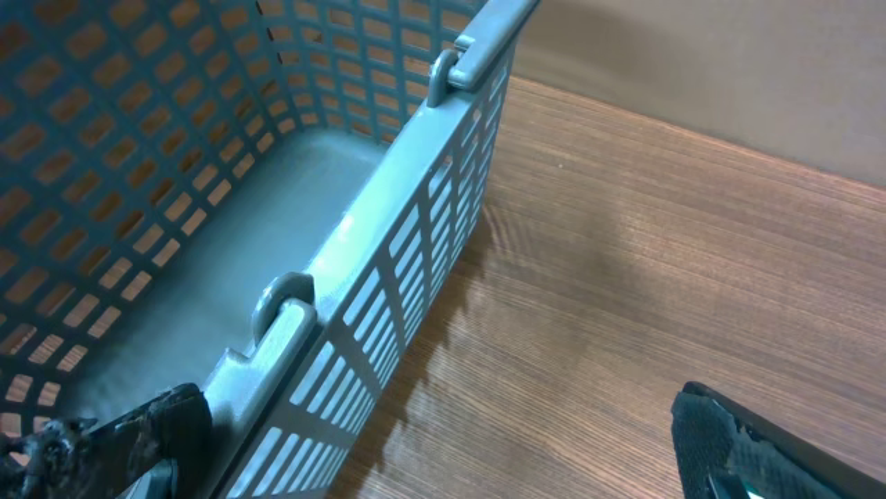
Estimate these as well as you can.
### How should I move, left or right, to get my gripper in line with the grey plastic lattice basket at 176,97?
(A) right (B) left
(B) left

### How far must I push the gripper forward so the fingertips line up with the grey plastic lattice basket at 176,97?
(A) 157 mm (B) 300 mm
(B) 300 mm

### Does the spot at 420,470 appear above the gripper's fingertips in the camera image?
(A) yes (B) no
(B) no

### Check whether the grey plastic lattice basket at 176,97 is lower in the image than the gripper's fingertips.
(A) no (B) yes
(A) no

